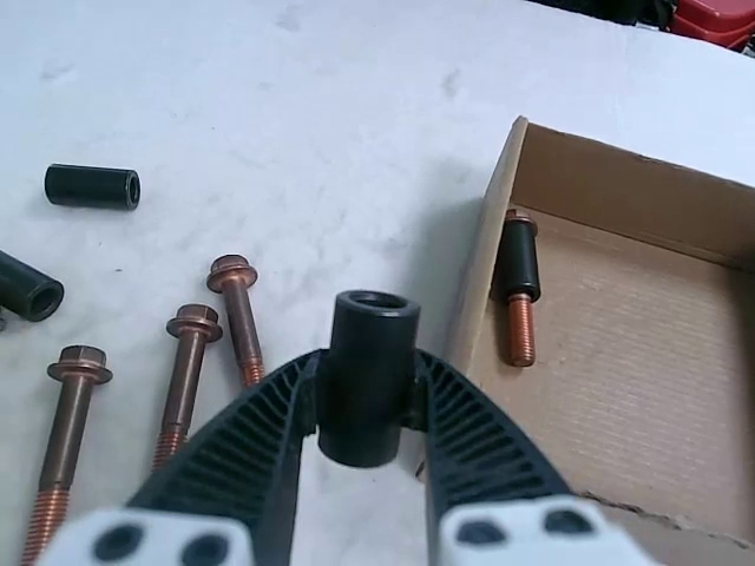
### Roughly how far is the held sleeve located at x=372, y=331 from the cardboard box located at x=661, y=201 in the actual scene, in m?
Approximately 0.188 m.

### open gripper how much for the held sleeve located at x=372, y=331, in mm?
Approximately 23 mm.

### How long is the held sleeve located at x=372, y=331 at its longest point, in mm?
Approximately 42 mm.

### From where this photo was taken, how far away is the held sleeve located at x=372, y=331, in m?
Approximately 0.117 m.

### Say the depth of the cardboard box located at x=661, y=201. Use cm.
Approximately 24.5 cm.

